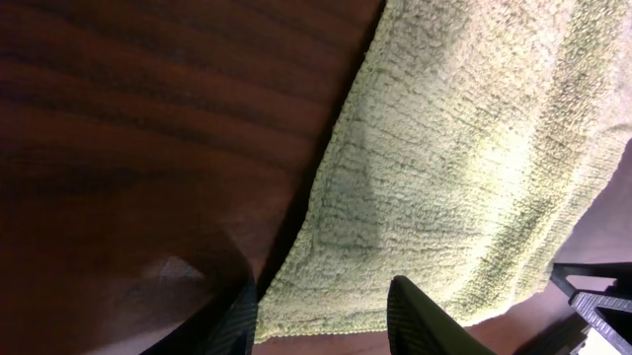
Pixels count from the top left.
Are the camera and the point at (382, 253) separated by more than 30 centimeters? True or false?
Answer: False.
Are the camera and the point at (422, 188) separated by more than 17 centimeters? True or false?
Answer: False.
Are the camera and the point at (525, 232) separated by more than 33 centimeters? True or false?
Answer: False.
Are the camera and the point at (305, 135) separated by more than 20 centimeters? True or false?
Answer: False.
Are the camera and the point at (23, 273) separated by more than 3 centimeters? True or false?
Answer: True.
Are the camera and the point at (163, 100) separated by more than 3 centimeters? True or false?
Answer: True.
